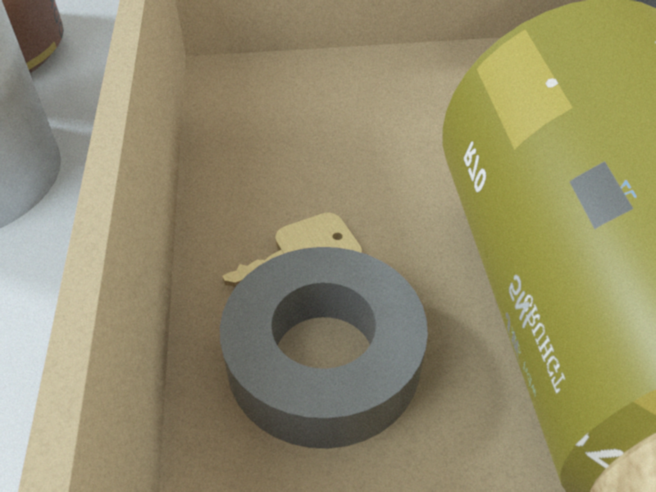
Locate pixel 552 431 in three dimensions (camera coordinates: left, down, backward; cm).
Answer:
(-5.3, 4.4, -15.4)

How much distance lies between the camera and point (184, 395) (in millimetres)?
205

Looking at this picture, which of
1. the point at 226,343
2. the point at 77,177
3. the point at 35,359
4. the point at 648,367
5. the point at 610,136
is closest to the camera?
the point at 648,367

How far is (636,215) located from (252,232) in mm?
144

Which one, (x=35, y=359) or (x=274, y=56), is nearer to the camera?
(x=35, y=359)

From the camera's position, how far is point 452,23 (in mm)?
339

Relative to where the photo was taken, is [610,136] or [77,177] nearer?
[610,136]

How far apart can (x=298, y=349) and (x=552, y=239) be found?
9.3 cm

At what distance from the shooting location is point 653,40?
183 millimetres

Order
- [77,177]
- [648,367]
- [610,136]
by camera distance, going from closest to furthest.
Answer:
[648,367] < [610,136] < [77,177]

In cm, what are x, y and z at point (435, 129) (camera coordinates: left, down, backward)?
(-4.8, -5.3, -29.5)

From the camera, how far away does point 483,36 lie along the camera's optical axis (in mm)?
346

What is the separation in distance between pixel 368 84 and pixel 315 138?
49mm

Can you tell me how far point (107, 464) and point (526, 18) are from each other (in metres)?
0.301

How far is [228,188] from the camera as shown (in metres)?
0.269

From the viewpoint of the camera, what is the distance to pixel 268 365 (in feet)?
0.626

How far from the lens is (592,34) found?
187mm

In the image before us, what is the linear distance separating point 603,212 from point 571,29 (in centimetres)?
6.8

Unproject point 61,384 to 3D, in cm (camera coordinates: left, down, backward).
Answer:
(5.1, 2.7, -12.6)

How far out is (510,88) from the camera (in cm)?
19.2

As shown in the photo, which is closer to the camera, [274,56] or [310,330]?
[310,330]

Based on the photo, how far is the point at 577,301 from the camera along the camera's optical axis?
0.148m

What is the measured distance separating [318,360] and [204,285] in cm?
5.1
